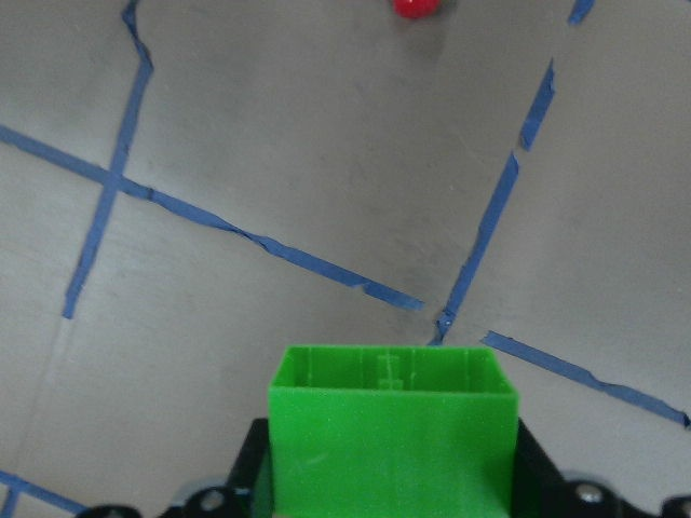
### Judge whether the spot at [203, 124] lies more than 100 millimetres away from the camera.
yes

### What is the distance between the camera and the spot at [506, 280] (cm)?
The depth is 32.5 centimetres.

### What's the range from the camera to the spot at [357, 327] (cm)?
Depth: 33.6 centimetres.

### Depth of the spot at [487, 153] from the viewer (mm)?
Maybe 314 millimetres.

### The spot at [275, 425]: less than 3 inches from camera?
no

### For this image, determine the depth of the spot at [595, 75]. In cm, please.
I'd say 30.3 centimetres.

